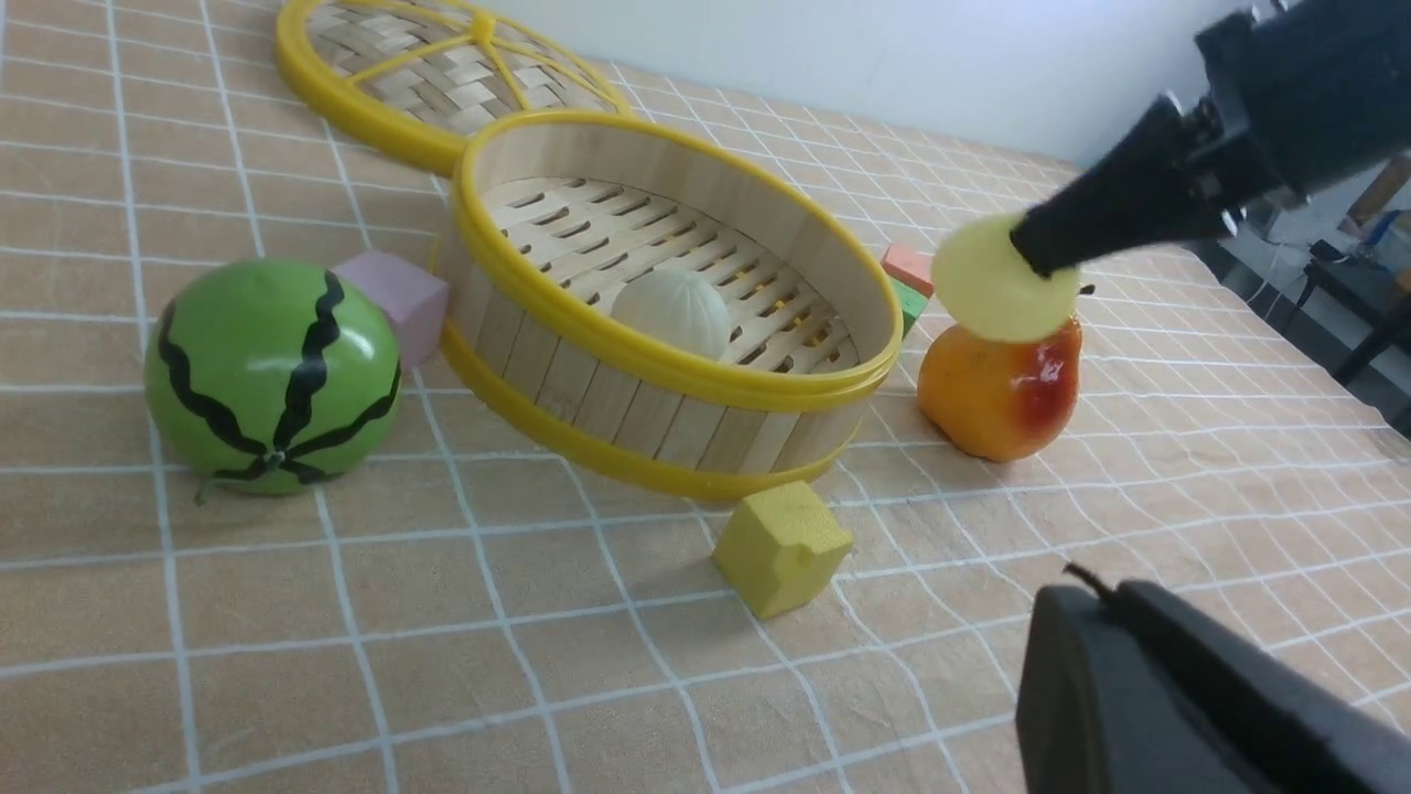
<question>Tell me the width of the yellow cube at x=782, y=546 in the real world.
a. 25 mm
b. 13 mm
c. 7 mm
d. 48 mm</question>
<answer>d</answer>
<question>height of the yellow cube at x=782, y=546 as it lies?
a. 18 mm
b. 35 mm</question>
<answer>b</answer>
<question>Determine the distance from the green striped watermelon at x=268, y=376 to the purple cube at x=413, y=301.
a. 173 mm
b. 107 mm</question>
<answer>b</answer>
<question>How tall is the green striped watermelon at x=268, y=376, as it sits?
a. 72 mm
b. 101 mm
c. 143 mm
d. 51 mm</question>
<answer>a</answer>
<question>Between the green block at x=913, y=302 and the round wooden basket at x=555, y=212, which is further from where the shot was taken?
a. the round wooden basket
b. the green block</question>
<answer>b</answer>
